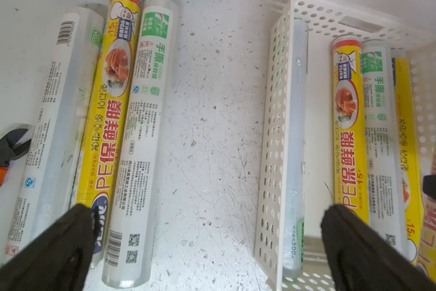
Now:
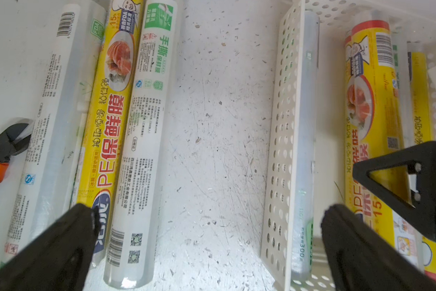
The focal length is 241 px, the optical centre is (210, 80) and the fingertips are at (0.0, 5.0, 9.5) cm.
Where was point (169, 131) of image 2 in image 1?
[165, 135]
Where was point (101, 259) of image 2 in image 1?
[99, 259]
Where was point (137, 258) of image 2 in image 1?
[134, 258]
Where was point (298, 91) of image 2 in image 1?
[288, 95]
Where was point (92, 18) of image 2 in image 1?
[91, 27]
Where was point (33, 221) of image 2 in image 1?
[33, 223]
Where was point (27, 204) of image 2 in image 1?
[28, 206]
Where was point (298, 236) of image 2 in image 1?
[289, 234]
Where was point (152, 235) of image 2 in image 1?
[149, 235]
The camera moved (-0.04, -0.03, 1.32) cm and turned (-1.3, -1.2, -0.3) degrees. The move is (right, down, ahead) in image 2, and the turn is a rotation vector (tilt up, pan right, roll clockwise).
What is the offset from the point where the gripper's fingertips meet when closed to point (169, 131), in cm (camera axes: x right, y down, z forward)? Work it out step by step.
Match in image 1: (165, 135)
Lens distortion: small
Without the rotation = (165, 135) rotated by (1.3, 1.2, 0.3) degrees = (170, 129)
Shift in y = 129 - 131 = -2 px, too small to triangulate
Depth ≈ 30.6 cm
Right of the camera ≈ -5.2 cm
Down from the camera ≈ 6.1 cm
From the fingertips = (right, down, depth) - fingertips = (-5.2, 6.1, 30.6) - (0.0, 5.0, 9.5) = (-5.2, 1.1, 21.1) cm
If I closed now, would that point be between the fingertips? no
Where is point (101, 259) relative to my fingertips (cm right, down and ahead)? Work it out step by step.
Match in image 1: (99, 259)
Lens distortion: small
Without the rotation = (99, 259) rotated by (1.3, 1.2, 0.3) degrees = (106, 249)
Shift in y = 249 - 259 = -10 px
Pixels from centre = 249 - 80 = 169 px
Depth = (focal length · move down - pixels from centre · move ahead) / shift = (241 · (-0.03) - 169 · 1.32) / (-10) = (-7.23 - 223.08) / (-10) = -230.31 / (-10) = 23.0 cm
Right of the camera ≈ -10.5 cm
Down from the camera ≈ 16.0 cm
From the fingertips = (right, down, depth) - fingertips = (-10.5, 16.0, 23.0) - (0.0, 5.0, 9.5) = (-10.5, 11.0, 13.5) cm
If I closed now, would that point be between the fingertips? no
